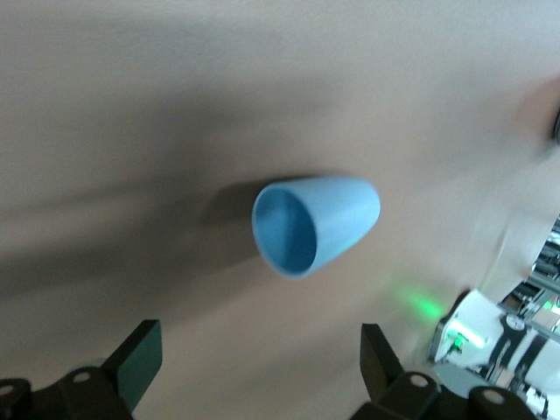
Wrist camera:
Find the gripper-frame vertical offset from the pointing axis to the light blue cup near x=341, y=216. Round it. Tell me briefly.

Move 0.05 metres up.

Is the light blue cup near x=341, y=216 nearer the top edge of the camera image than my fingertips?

Yes.

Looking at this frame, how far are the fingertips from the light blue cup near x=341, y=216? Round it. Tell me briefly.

approx 0.13 metres

